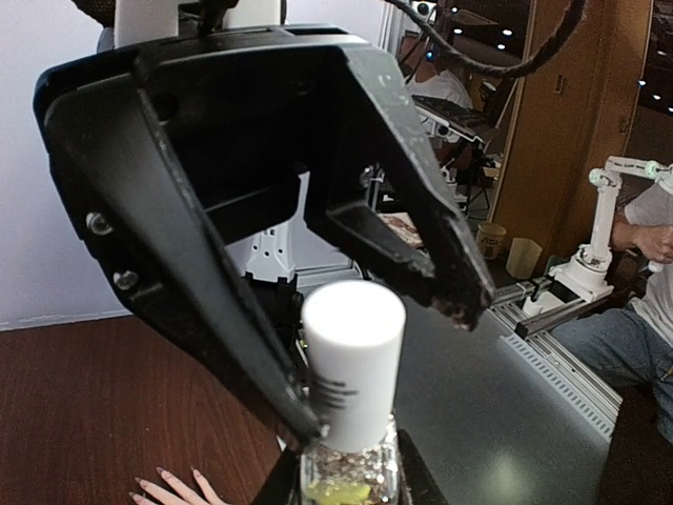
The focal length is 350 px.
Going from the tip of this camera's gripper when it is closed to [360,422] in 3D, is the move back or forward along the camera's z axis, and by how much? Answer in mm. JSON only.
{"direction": "back", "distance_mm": 37}

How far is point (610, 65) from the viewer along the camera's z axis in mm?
1764

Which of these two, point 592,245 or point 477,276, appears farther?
point 592,245

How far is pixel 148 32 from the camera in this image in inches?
3.00

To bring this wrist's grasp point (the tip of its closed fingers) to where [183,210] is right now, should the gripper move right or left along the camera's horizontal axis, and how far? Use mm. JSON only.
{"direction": "left", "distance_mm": 28}

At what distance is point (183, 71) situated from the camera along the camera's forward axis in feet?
0.222

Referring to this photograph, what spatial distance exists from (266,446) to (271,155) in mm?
410

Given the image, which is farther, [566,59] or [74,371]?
[566,59]

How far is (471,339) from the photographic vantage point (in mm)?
634

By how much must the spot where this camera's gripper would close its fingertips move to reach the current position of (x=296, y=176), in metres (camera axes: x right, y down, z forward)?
(-0.019, -0.084, 0.028)

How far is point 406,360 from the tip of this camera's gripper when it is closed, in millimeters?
502

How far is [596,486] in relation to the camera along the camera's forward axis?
35.0 cm

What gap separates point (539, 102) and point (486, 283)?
9.770 feet

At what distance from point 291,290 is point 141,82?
40.8cm

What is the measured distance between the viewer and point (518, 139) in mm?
2580

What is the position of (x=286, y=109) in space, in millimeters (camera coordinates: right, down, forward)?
(-17, -45, 97)

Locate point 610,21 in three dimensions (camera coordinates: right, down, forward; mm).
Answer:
(1941, -1774, 1665)

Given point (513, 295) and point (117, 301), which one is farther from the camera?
point (513, 295)

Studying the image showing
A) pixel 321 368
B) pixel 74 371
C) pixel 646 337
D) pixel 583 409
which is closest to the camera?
pixel 321 368

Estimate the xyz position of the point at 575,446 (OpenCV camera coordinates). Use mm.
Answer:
(355, 282, 418)

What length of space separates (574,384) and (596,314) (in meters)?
0.343

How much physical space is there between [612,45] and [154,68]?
2.958m

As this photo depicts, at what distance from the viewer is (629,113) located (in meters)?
2.066

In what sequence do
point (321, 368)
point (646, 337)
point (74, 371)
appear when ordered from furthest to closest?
1. point (646, 337)
2. point (74, 371)
3. point (321, 368)

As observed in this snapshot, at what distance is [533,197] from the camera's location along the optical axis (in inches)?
100.36

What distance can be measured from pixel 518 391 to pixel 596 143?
246.2 centimetres

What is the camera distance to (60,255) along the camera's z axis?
0.511 metres
